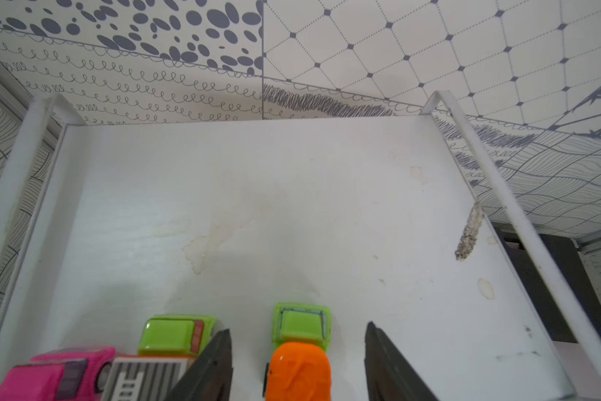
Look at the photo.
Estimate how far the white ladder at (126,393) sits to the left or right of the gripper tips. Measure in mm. Left: 58mm.
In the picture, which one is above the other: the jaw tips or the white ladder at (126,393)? The jaw tips.
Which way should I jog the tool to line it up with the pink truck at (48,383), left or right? Left.
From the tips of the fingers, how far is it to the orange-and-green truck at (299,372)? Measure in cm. 1.0cm.
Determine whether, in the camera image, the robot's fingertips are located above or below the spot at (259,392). Above.
